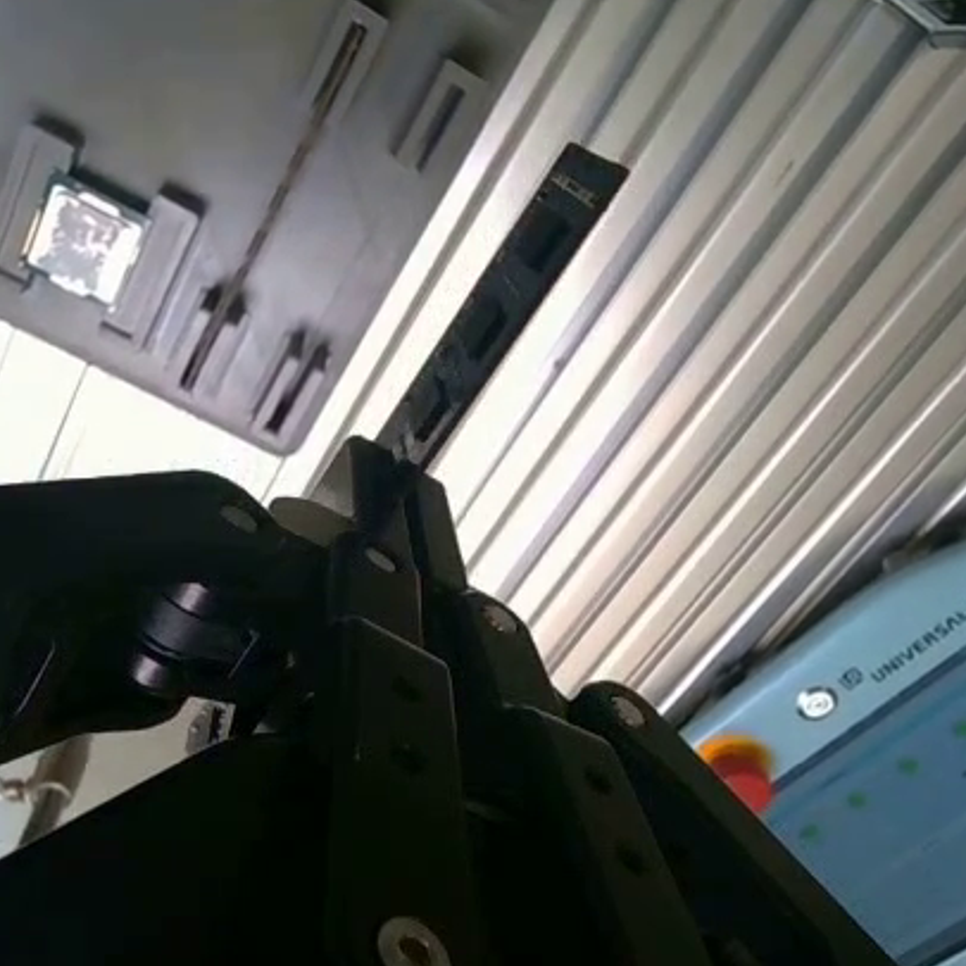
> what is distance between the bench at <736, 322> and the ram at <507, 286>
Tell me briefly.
It's about 25.7cm.
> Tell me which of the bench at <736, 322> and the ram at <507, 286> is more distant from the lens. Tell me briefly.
The bench is the farther one.
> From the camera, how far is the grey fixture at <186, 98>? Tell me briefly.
Maybe 31.8cm.
